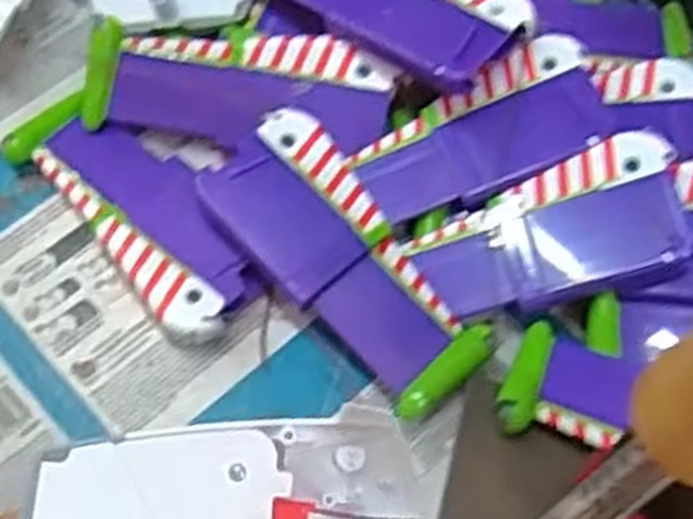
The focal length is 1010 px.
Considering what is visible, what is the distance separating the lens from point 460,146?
381 mm

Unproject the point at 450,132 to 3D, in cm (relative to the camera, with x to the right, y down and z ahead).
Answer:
(4.0, -4.8, 38.3)

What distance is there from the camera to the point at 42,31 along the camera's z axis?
17.17 inches

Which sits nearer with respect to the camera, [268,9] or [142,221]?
[142,221]

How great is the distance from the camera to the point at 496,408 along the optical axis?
1.093 feet

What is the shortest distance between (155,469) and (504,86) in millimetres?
194

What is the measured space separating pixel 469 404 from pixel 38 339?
158 millimetres

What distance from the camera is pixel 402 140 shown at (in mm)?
388

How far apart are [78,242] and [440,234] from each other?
0.452ft

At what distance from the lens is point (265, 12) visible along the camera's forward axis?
0.42 metres

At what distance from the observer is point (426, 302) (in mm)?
359

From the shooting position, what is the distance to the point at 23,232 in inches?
15.37

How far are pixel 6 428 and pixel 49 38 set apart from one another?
17.3cm

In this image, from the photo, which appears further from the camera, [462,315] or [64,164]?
[64,164]

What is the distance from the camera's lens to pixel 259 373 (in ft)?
1.20

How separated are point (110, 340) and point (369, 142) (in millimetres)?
123

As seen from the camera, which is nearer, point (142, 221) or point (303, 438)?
point (303, 438)

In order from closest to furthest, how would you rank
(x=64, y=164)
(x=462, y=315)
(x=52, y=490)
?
1. (x=52, y=490)
2. (x=462, y=315)
3. (x=64, y=164)

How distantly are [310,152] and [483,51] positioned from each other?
7.4cm

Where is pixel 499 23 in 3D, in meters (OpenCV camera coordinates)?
(0.058, -0.089, 0.377)

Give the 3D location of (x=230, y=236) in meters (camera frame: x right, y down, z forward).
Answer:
(-0.042, -0.008, 0.369)

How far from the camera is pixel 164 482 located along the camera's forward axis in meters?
0.29

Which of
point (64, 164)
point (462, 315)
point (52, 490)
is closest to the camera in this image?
point (52, 490)
